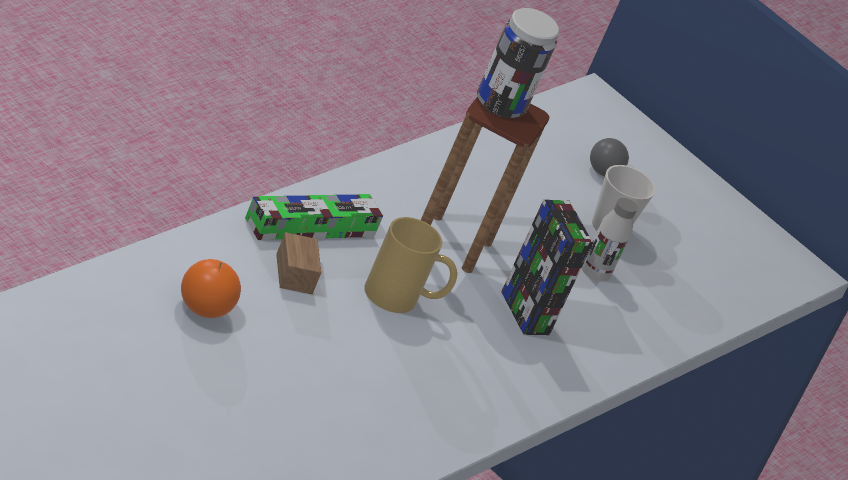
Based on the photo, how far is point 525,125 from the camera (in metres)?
4.747

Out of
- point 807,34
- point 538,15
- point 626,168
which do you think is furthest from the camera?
point 807,34

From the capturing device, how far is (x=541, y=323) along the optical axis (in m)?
4.775

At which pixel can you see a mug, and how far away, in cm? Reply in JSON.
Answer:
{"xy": [407, 266], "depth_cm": 467.2}

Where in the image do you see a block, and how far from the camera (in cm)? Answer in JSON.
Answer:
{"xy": [298, 263], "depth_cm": 466.3}

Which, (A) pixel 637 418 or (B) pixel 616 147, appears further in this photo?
(A) pixel 637 418

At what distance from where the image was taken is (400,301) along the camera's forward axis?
4708 millimetres

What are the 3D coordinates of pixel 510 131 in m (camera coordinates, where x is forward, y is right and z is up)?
(4.723, 0.116, 0.145)

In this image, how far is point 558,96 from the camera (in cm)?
527.2

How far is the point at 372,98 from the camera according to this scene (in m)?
6.438

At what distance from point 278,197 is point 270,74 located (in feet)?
5.389

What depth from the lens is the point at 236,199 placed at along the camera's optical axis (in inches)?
238.41

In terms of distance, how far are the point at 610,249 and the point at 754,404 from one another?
53.9cm

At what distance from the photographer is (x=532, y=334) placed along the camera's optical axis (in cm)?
478.4

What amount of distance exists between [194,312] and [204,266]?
0.062 meters

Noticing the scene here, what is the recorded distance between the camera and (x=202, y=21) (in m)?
6.445

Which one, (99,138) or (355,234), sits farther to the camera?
(99,138)

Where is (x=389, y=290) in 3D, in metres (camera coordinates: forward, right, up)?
(4.699, -0.046, -0.067)

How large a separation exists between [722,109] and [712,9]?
151mm
